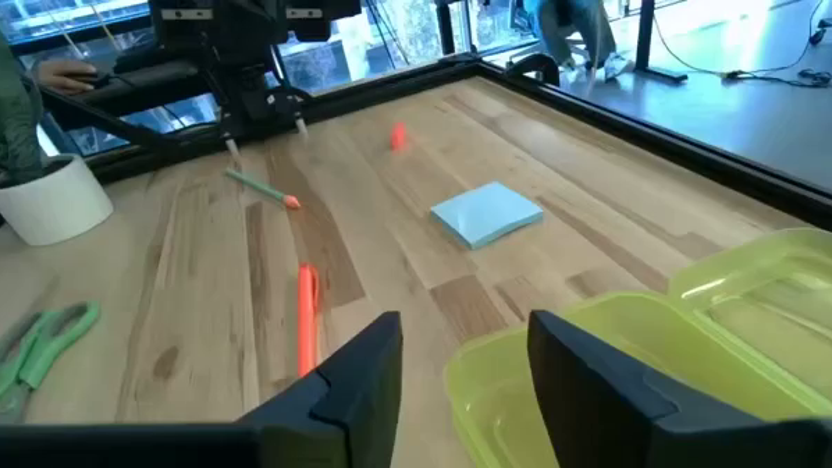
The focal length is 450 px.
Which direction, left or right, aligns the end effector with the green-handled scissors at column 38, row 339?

Horizontally, the green-handled scissors at column 38, row 339 is offset from the gripper to the left.

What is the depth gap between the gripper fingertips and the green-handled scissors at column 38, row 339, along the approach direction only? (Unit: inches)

In the pointing direction, the distance still to close between the jaws and the green-handled scissors at column 38, row 339 is 8.5 inches.

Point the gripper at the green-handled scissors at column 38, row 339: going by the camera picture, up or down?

In image space, the end effector points at the green-handled scissors at column 38, row 339 after moving down.

